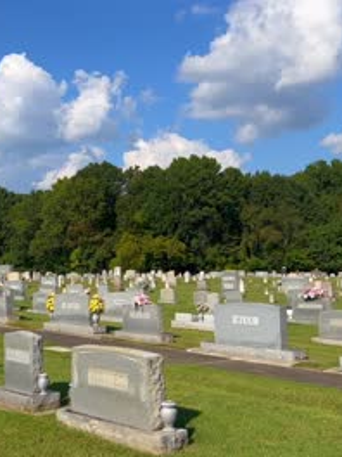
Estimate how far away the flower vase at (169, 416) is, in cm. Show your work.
Edges: (169, 400), (169, 429)
Actual span ≈ 36.5 cm
Span in the image = 429 - 400 = 29 px
Focal length ≈ 680 px
Depth = focal length * actual span / span in the image = 680 * 36.5 / 29 = 855.9 cm
